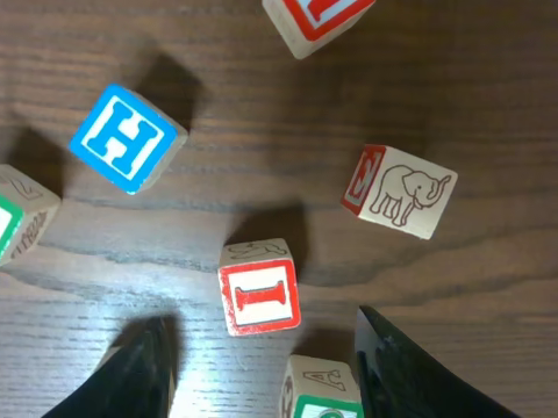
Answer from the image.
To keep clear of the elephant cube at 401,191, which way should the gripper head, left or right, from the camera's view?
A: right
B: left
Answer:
B
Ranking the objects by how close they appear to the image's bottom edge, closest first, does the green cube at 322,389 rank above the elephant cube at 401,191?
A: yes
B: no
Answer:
A
